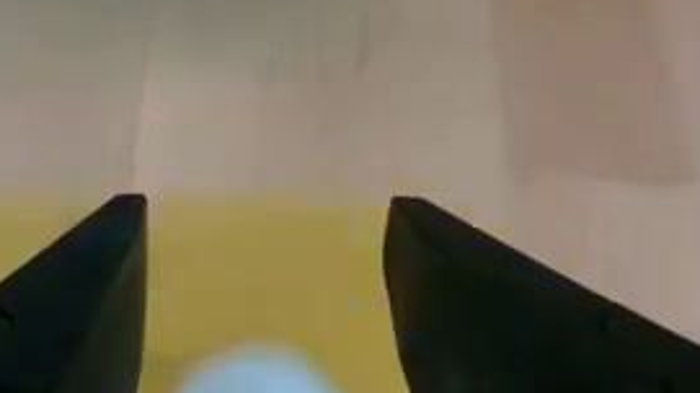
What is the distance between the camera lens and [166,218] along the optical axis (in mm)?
201

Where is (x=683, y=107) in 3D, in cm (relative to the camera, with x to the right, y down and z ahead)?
(8.7, -2.4, 24.0)

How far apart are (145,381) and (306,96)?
0.08 m

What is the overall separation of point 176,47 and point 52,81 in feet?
0.12

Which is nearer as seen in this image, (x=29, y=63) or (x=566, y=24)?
(x=29, y=63)

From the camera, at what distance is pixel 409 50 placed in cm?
23.4

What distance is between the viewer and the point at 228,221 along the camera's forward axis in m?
0.20

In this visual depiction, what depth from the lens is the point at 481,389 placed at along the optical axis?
0.274ft

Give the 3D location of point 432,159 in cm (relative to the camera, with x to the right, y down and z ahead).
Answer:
(2.0, -1.0, 22.0)

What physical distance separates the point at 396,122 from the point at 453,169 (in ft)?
0.06

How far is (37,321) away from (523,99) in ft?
0.60

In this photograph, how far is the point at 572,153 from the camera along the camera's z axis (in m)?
0.23

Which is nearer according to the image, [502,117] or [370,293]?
[370,293]

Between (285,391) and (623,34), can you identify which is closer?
(285,391)

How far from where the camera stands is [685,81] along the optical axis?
0.24 m

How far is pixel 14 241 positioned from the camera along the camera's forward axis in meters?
0.19

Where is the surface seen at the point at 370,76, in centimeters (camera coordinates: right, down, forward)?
(0.5, -3.2, 22.8)

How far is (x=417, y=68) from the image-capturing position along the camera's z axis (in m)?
0.23

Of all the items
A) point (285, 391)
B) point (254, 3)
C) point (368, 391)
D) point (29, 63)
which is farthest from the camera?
point (254, 3)

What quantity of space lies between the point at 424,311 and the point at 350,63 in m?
0.14

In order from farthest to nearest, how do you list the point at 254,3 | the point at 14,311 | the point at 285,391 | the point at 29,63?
the point at 254,3, the point at 29,63, the point at 285,391, the point at 14,311

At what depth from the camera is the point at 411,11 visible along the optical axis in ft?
0.79

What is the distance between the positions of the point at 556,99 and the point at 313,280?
0.09 meters
